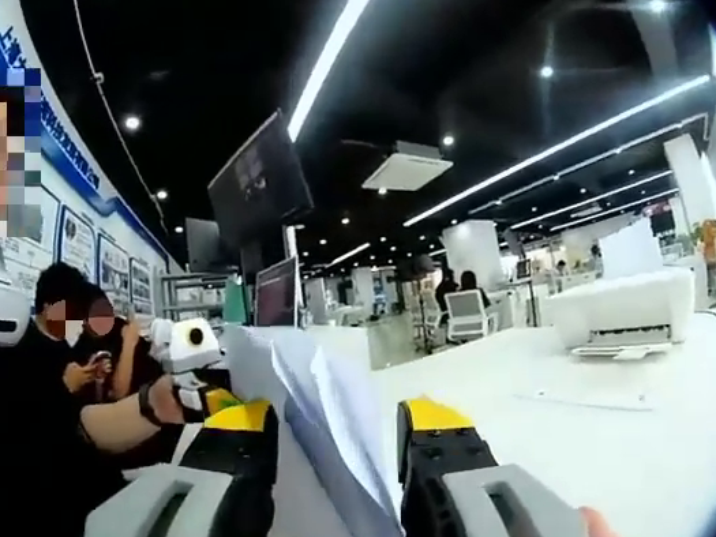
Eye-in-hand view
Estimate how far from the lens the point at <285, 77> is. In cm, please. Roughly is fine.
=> About 201 cm
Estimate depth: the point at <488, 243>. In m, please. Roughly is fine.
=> About 5.80 m
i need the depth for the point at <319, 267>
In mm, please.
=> About 5324 mm
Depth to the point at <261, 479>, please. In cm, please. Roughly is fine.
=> About 6 cm
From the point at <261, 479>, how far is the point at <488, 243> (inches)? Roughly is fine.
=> About 254 in
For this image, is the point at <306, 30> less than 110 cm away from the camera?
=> No
